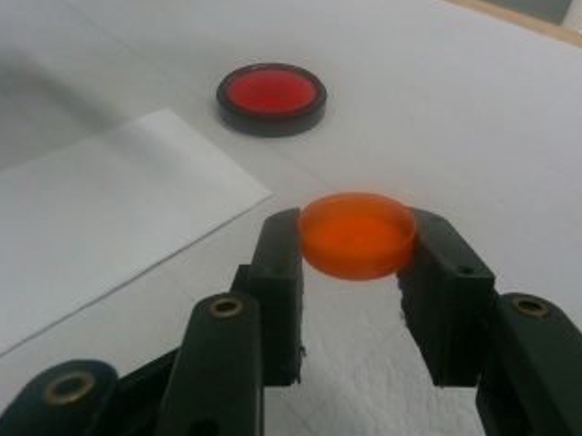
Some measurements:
Work out how far pixel <92, 302> is from the camera's viewpoint.
It's roughly 165mm from the lens.

I want to know how far pixel <510, 109> is from the camera.
Around 269mm.

Which one's nearer, pixel <140, 73> or pixel <355, 21>?
It looks like pixel <140, 73> is nearer.

what is distance of pixel <288, 23> to the camera
357mm from the camera.

